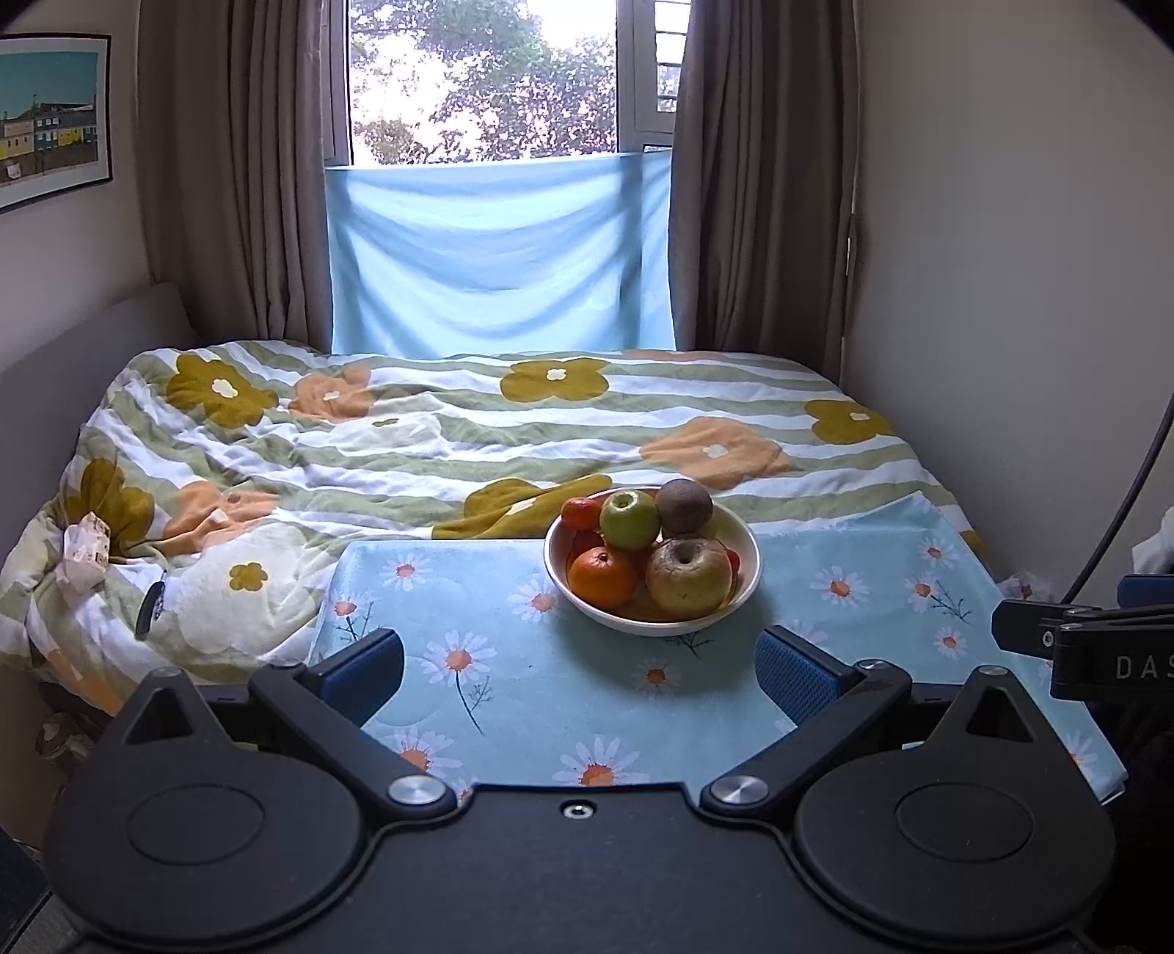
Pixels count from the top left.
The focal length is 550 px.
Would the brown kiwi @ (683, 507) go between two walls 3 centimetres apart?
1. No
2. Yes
1

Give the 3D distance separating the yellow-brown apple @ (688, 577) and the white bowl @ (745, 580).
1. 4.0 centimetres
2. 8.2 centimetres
2

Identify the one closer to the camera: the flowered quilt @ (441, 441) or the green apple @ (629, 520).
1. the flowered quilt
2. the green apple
2

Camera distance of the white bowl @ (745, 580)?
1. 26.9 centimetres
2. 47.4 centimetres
2

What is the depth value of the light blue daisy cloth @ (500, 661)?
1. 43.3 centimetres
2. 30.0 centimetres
1

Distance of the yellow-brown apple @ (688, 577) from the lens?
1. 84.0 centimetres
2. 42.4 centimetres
2

